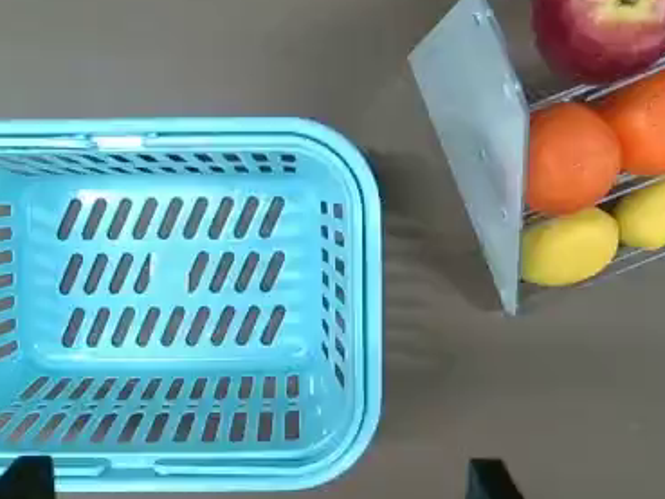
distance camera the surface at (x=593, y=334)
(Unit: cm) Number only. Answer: 63.0
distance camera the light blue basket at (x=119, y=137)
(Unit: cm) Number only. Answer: 42.3
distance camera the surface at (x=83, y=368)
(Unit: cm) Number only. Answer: 60.1
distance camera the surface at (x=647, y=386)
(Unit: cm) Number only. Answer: 63.6
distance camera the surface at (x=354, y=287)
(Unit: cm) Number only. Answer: 43.3
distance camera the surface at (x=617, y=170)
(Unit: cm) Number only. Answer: 46.6
